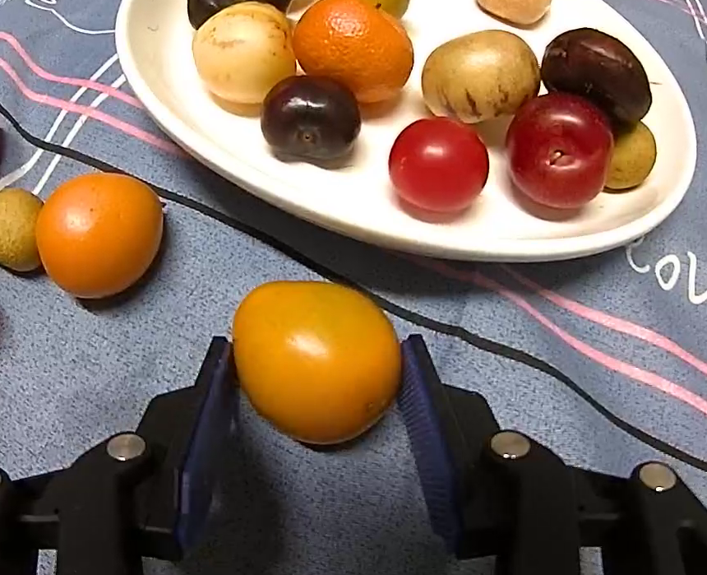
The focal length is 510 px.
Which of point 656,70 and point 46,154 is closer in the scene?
point 46,154

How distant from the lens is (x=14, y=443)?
0.110 metres

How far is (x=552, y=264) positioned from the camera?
0.529 ft

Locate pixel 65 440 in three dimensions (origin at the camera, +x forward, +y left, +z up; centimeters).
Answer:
(11.4, 7.5, -4.3)

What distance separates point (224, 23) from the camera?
0.486 feet

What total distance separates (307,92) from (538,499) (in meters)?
0.129

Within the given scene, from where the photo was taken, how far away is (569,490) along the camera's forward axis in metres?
0.071

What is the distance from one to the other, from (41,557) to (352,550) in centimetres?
7.7

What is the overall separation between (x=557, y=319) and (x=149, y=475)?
12.3 cm

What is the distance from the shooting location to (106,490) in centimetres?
6.7

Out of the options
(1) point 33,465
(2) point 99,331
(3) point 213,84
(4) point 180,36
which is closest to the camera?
(1) point 33,465

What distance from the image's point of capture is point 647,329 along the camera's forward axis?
14.8 cm

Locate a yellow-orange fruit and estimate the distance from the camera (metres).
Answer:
(316, 360), 0.106 metres

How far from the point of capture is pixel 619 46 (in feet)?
0.453

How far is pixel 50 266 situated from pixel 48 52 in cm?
14.1

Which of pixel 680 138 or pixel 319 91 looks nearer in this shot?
pixel 319 91

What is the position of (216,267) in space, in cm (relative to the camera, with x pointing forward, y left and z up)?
(14.6, 4.1, 0.5)

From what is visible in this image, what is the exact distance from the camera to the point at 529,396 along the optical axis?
5.14 inches
